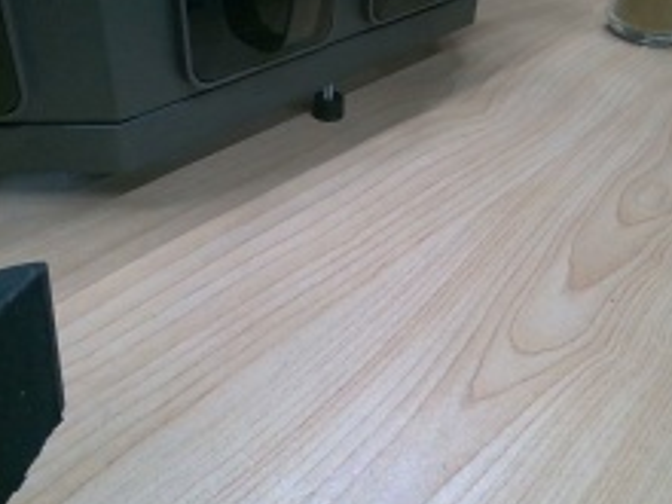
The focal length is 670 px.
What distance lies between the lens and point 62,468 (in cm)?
17.6

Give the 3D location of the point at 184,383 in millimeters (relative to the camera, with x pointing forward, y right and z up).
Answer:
(206, -47, -41)

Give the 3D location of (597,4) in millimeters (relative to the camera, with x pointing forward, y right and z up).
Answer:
(598, 231, 220)

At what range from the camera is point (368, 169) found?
1.071 feet

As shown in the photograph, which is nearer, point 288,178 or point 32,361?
point 32,361

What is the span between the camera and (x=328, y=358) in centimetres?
22.2

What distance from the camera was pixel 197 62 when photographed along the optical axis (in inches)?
10.67

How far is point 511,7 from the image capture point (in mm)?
574

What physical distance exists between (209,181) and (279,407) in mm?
136

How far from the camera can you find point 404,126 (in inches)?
14.59

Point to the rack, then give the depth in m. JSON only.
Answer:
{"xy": [84, 16], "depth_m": 0.230}

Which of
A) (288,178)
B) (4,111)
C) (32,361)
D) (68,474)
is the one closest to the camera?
(32,361)

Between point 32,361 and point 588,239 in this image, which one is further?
point 588,239

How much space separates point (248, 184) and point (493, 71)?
222mm

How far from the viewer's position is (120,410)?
195mm

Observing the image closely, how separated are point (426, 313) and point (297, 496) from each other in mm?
90

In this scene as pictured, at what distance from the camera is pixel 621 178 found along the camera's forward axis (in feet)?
1.126
